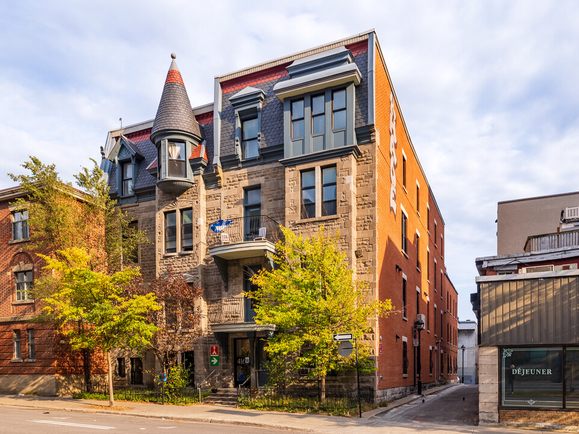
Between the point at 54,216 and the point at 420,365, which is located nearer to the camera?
the point at 54,216

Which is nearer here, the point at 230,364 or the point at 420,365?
the point at 230,364

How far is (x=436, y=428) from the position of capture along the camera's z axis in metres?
16.2

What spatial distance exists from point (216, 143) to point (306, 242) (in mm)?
9627

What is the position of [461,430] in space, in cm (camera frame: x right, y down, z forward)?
(534, 664, 1577)

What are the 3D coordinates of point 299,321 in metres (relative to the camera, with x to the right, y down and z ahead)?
(0.36, 3.83, 18.49)

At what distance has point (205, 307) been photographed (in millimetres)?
25335

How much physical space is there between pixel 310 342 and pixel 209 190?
34.2ft

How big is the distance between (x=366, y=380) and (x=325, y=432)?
622cm

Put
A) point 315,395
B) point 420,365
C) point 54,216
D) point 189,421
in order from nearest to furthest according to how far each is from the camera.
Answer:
point 189,421 < point 315,395 < point 54,216 < point 420,365

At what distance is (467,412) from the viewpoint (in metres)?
20.2

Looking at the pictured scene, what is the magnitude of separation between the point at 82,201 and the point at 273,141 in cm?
1159

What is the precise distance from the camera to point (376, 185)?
22.5 m

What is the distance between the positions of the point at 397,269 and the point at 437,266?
1821cm

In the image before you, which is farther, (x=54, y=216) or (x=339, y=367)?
(x=54, y=216)

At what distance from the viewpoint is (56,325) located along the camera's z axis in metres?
25.5

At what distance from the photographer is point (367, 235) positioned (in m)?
22.4

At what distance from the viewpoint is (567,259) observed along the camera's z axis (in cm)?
2430

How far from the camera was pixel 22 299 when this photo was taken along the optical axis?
2744cm

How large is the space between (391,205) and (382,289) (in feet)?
16.1

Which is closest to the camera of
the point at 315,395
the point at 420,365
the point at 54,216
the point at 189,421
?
the point at 189,421

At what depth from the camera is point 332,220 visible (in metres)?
22.8

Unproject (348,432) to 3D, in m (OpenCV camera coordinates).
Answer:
(1.75, 6.37, 14.93)
